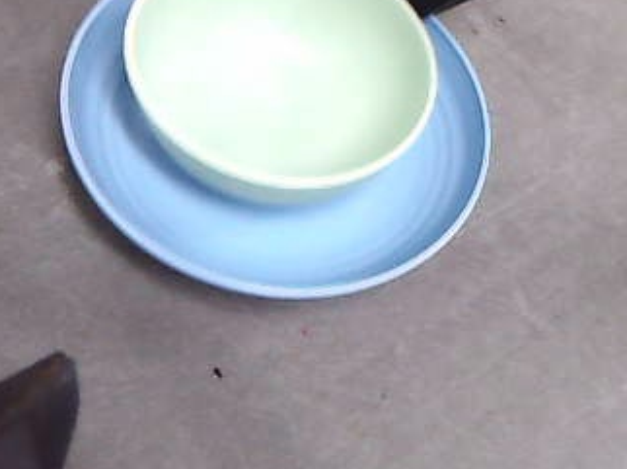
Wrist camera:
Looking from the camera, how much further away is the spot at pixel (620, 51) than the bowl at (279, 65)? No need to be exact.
approx. 9 centimetres
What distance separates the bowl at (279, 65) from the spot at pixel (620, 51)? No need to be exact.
approx. 24 centimetres
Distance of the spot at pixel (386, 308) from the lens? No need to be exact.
approx. 42 centimetres
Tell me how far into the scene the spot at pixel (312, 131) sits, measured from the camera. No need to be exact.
approx. 45 centimetres
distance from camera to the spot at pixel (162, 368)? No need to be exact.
approx. 40 centimetres
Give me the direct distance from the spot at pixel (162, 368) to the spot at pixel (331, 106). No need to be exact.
approx. 16 centimetres
